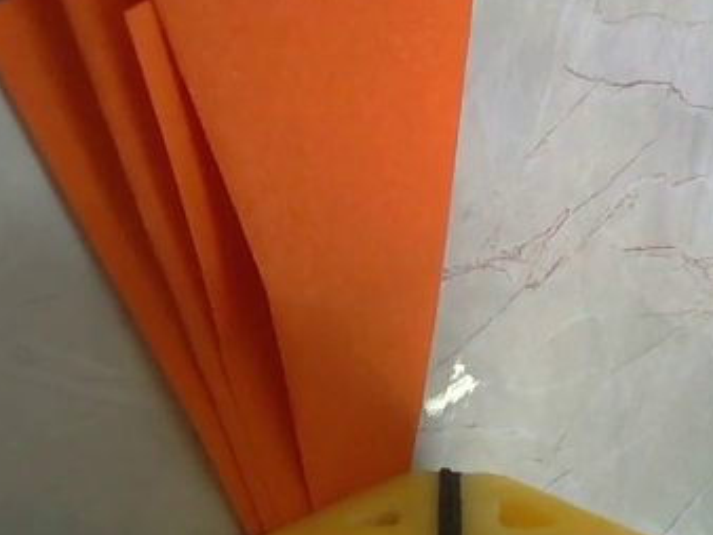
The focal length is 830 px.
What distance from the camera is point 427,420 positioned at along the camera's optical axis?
9.3cm

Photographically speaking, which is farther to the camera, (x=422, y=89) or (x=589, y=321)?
(x=589, y=321)

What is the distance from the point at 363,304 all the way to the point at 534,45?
35mm

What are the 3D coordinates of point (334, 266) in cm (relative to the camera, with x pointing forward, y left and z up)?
(7.2, 0.2, 0.0)

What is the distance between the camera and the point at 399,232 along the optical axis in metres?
0.076

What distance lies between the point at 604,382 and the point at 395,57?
7.2cm

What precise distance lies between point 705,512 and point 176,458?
0.145 metres

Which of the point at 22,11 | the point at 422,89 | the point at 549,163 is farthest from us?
the point at 549,163

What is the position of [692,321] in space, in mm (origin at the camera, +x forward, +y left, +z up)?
(141, -59, -10)

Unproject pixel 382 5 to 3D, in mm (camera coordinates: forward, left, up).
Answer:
(67, -2, 22)

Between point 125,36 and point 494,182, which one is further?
point 494,182

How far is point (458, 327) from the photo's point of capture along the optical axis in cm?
9.2

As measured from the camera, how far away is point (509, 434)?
0.349 ft

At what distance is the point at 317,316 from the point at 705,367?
0.106 m

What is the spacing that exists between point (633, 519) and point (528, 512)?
0.077m

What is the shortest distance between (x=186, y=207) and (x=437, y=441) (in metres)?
0.047

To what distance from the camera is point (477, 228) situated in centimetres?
8.9

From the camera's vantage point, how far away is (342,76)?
0.217 feet

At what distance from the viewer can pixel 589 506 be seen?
131 mm

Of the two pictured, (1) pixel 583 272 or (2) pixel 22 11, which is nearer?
(2) pixel 22 11

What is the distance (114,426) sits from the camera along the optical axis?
0.212 feet

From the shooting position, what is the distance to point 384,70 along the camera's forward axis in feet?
0.226

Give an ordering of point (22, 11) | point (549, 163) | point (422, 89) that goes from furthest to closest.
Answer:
point (549, 163), point (422, 89), point (22, 11)
